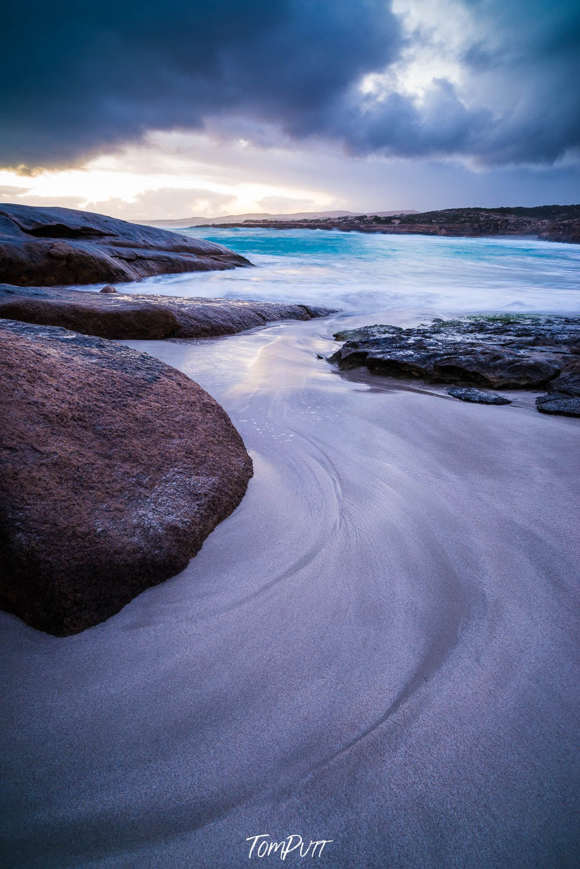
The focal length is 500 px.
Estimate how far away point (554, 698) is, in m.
1.78
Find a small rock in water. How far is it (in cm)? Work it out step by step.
Pixel: (477, 396)
Opposite edges: (447, 391), (510, 402)
Apparent span = √((510 − 447)² + (402 − 391)²) = 64 px
Physical span ≈ 50.0 cm
Depth = focal length × physical span / apparent span = 500 × 50.0 / 64 = 390.6 cm
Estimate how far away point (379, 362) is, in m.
4.52
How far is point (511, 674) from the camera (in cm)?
182.9
